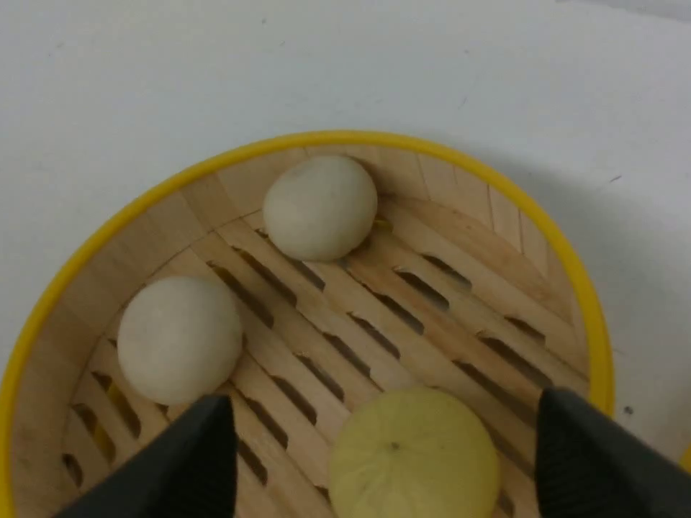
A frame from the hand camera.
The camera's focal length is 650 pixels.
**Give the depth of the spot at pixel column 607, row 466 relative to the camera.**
About 8.6 cm

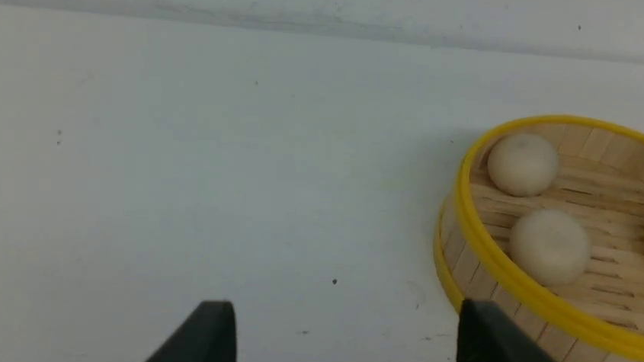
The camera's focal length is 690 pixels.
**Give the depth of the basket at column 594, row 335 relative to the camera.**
About 40.9 cm

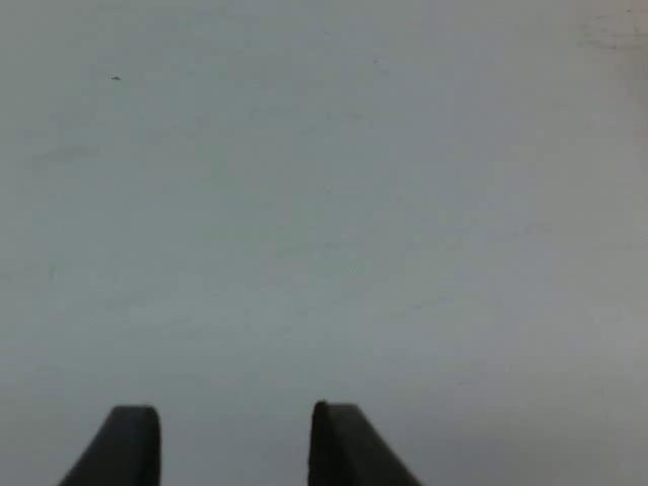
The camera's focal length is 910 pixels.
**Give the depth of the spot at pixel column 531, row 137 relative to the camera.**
About 35.7 cm

